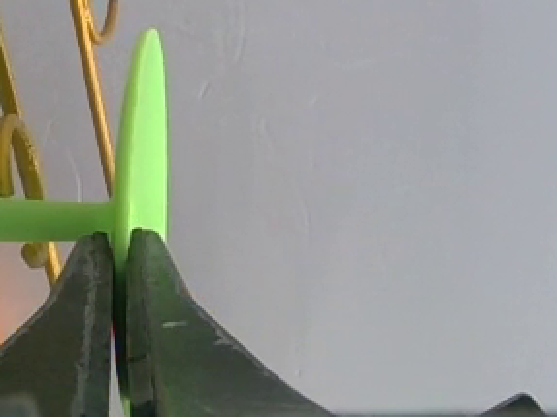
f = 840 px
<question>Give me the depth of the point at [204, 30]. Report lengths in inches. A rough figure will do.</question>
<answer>Approx. 30in.</answer>
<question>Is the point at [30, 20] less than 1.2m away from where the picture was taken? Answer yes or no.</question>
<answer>Yes.</answer>
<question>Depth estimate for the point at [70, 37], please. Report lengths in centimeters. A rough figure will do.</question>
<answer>Approx. 76cm.</answer>
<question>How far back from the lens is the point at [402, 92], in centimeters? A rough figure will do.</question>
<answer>Approx. 75cm.</answer>
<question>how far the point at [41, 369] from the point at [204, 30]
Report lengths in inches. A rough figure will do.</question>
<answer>Approx. 27in.</answer>
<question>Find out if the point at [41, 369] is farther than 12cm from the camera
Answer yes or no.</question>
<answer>No.</answer>
